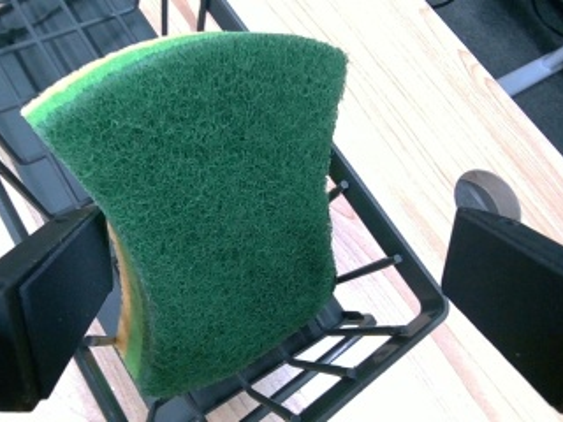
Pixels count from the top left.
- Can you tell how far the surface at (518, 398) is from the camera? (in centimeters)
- Approx. 23.0cm.
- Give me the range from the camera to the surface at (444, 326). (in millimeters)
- Approx. 231mm.
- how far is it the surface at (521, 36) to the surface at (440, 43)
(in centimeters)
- Approx. 134.6cm.
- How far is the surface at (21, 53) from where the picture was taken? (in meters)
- Approx. 0.188m.
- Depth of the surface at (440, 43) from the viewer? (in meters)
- Approx. 0.304m.
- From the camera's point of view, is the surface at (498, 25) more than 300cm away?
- Nope.
